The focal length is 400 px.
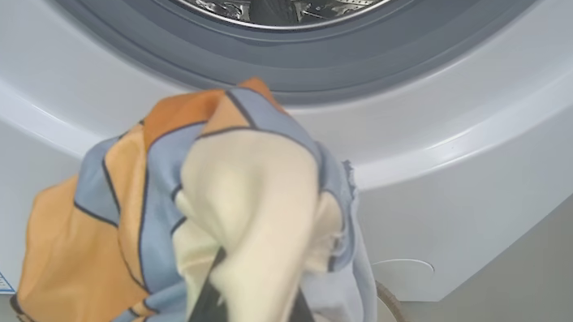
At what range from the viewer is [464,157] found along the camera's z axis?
1.013 ft

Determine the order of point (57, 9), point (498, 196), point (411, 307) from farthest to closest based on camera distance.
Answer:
point (411, 307) → point (498, 196) → point (57, 9)

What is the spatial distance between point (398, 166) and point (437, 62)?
88 mm

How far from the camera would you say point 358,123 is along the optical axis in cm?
29.1

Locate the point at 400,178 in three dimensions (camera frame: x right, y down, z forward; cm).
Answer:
(8.9, 1.4, 32.0)

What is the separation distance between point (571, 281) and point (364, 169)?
1.607 ft

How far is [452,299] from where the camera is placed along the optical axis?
53.8 cm

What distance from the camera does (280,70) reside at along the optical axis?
0.251 m

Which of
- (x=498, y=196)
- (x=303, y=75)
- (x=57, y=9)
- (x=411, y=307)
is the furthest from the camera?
(x=411, y=307)

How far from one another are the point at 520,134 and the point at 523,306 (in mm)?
373

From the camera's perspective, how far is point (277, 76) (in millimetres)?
253

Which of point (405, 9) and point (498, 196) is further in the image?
point (498, 196)

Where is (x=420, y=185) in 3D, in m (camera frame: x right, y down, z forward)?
(0.107, 0.020, 0.329)

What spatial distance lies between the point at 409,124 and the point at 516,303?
16.11 inches

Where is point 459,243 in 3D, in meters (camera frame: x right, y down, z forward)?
(0.178, 0.086, 0.420)

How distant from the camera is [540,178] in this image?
1.129ft

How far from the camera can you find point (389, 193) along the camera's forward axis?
0.334 m

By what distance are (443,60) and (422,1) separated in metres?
0.038

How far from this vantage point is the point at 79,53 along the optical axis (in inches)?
8.55

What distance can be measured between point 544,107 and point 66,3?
0.299 metres

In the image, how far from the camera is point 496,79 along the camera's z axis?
0.898 feet

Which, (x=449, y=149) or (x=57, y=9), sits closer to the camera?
(x=57, y=9)
